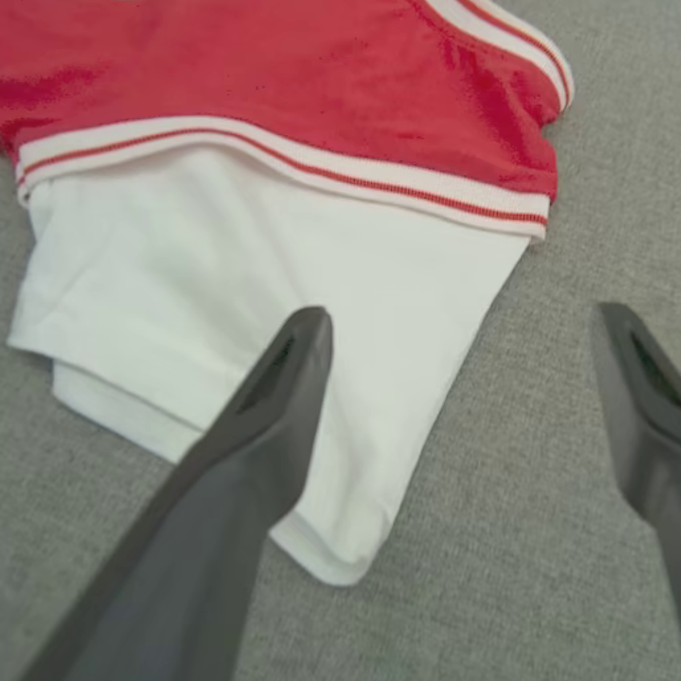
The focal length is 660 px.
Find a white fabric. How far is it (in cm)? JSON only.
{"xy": [191, 245], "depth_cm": 18.4}
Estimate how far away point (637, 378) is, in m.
0.088
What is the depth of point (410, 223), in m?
0.208
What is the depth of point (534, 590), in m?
0.167
